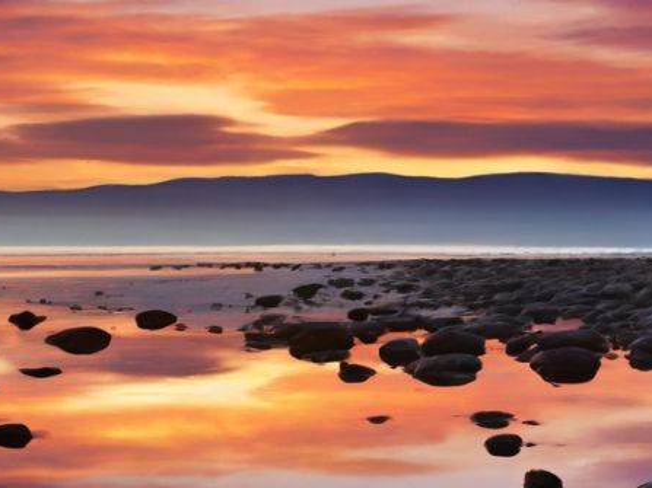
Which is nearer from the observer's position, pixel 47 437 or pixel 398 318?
pixel 47 437

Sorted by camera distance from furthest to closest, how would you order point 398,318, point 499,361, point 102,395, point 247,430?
point 398,318 > point 499,361 > point 102,395 > point 247,430

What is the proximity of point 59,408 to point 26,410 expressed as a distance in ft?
0.94

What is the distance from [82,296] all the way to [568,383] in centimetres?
2066

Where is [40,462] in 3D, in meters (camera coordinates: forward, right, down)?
(10.42, -1.95, 1.49)

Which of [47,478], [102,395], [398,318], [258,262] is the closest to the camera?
[47,478]

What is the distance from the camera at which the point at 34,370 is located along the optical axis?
53.3ft

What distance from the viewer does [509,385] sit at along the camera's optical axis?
14.7m

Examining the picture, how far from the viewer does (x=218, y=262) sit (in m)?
67.8

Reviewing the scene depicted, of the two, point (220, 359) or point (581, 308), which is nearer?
point (220, 359)

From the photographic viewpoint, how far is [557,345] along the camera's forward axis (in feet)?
57.9

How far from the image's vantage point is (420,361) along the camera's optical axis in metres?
15.9

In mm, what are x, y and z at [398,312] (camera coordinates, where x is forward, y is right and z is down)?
(26951, 1292, 1214)

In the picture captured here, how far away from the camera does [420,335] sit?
70.6ft

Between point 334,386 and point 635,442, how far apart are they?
4.26 meters

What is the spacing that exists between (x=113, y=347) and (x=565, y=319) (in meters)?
8.40

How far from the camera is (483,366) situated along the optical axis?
53.7ft

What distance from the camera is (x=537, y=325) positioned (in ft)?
78.2

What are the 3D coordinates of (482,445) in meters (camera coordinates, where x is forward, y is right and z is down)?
(10.94, 1.12, 1.45)

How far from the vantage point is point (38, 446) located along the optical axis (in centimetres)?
1109

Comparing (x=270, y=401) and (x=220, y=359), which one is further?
(x=220, y=359)

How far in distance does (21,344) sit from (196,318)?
5775 mm

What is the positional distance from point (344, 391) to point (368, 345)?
16.3ft
